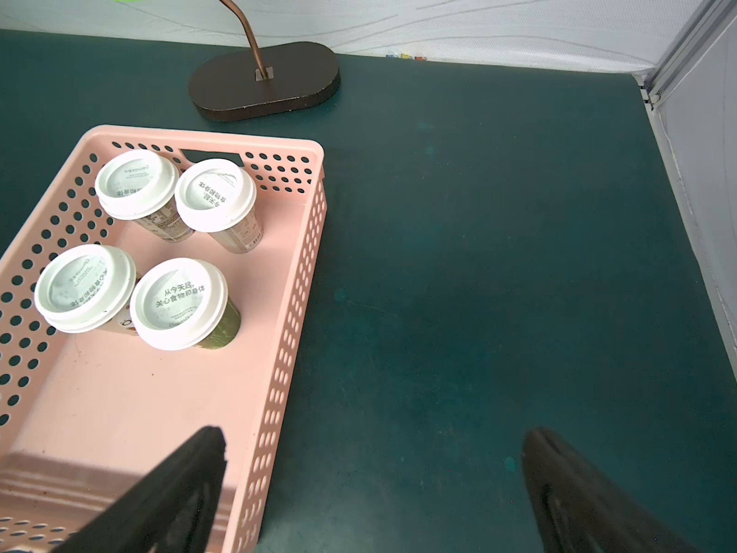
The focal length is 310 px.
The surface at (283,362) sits 26.6 cm from the camera.
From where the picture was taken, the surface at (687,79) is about 43.1 cm away.
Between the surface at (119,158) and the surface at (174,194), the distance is 6.1 cm.
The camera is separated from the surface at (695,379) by 29.6 cm.
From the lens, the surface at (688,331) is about 31.5 cm away.
